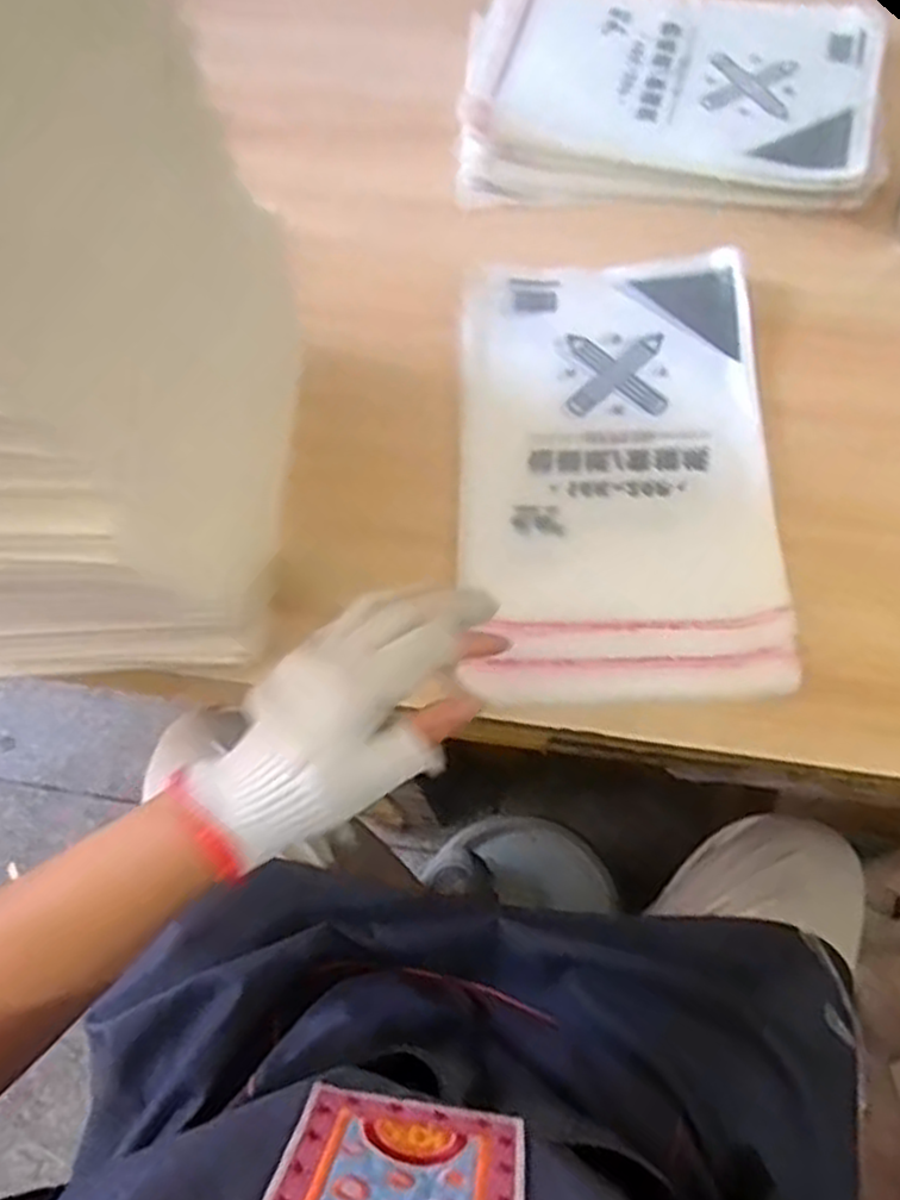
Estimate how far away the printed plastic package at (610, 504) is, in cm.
59.8
